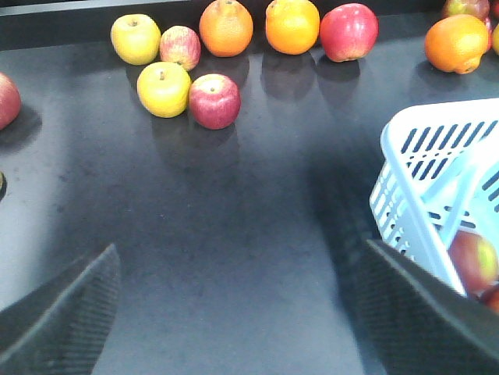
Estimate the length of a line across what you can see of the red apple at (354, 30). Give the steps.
Physical size: about 9.1 cm
Edge pixels: (320, 36), (378, 27)
Size in the image = sqrt((378 - 320)^2 + (36 - 27)^2) = 59 px
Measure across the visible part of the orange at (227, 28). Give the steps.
Physical size: about 8.9 cm
Edge pixels: (199, 28), (253, 28)
Size in the image = 253 - 199 = 54 px
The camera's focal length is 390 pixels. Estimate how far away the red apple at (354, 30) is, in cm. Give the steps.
Distance from the camera = focal length * physical size / size in the image = 390 * 9.1 / 59 = 60.2 cm
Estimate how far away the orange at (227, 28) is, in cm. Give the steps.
Distance from the camera = focal length * physical size / size in the image = 390 * 8.9 / 54 = 64.3 cm
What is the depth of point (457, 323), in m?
0.075
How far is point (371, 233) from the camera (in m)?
0.495
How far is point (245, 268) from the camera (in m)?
0.468
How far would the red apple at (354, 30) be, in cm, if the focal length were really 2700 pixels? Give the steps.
Distance from the camera = focal length * physical size / size in the image = 2700 * 9.1 / 59 = 416.4 cm
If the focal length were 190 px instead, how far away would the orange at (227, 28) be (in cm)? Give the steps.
Distance from the camera = focal length * physical size / size in the image = 190 * 8.9 / 54 = 31.3 cm
